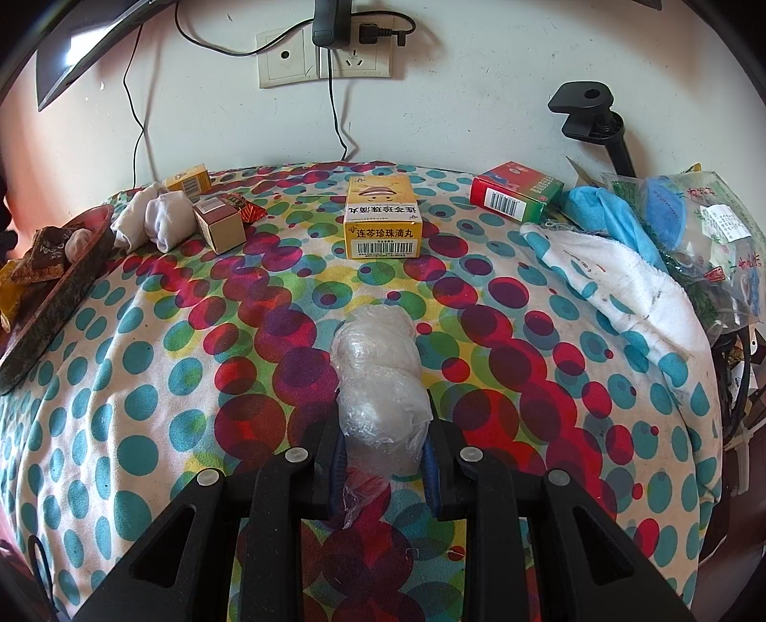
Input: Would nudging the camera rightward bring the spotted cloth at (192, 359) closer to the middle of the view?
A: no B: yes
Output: A
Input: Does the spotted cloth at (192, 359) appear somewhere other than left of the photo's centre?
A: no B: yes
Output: A
